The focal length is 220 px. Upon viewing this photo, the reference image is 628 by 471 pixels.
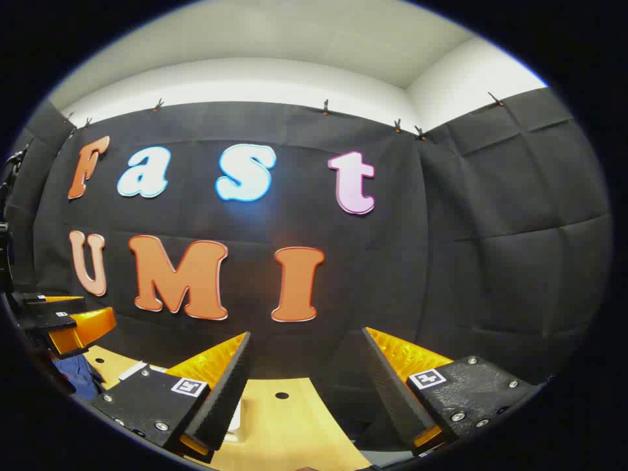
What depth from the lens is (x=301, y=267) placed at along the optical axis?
28.32 inches

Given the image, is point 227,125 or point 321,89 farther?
point 321,89

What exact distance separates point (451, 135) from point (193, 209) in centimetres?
124.2

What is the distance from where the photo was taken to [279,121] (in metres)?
0.785

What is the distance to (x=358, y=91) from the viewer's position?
1.020 metres

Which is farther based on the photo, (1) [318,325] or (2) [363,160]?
(2) [363,160]

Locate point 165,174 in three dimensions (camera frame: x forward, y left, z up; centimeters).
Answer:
(59.9, 54.0, 26.0)

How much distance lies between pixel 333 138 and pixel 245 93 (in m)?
0.516

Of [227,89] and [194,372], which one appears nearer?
[194,372]

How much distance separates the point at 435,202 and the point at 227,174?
0.899 meters

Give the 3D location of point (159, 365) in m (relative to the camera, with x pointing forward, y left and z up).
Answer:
(0.538, 0.644, -0.632)

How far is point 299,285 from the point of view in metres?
0.715

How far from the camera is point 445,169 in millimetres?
823

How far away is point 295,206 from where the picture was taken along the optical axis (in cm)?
73.9

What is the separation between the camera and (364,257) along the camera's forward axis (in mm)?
798

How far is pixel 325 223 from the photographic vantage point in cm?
76.4

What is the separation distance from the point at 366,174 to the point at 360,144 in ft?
0.632
